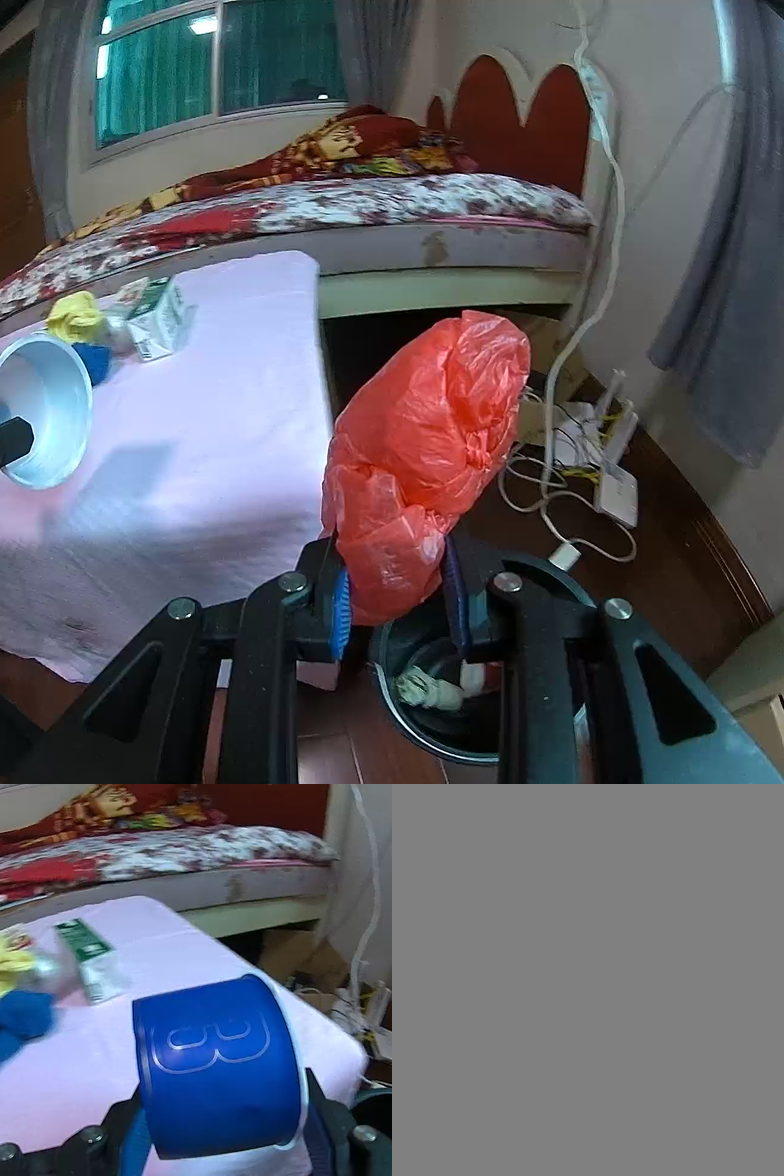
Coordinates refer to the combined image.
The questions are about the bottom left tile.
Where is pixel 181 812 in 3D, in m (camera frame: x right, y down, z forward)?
(-0.088, -0.823, 1.345)

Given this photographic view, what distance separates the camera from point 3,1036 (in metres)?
0.236

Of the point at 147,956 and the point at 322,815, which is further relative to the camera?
the point at 322,815

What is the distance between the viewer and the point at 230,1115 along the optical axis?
9.0 cm

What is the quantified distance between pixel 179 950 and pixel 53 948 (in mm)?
199

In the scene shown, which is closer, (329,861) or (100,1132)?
(100,1132)

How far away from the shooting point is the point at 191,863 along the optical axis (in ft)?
2.344

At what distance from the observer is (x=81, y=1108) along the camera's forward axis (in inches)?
8.01

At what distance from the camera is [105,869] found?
0.620m

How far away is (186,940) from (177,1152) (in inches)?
14.24

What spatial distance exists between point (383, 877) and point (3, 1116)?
1.114 metres

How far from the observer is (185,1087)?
0.091 metres

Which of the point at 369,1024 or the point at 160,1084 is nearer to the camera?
the point at 160,1084

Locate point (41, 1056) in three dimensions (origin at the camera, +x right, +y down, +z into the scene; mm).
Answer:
(-142, 67, 248)

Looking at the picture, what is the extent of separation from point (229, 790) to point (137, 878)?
1034 millimetres

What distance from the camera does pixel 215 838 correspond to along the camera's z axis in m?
0.786

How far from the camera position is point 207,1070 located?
9.2 cm
